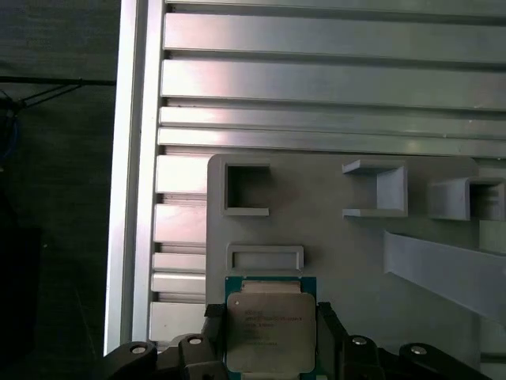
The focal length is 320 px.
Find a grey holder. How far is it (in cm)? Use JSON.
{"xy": [466, 198], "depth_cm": 21.0}
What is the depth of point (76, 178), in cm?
111.4
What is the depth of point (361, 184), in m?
0.250
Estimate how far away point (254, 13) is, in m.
0.263
